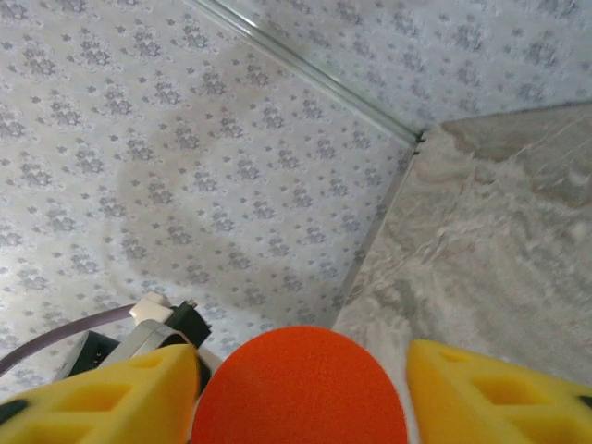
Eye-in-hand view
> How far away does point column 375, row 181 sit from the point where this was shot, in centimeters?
around 82.3 centimeters
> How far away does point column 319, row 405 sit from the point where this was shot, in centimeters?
around 8.7 centimeters
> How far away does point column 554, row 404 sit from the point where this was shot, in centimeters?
around 6.0 centimeters
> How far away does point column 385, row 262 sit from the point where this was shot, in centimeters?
around 69.1 centimeters
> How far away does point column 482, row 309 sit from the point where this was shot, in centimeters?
around 47.1 centimeters
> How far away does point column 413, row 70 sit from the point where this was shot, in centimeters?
around 59.1 centimeters
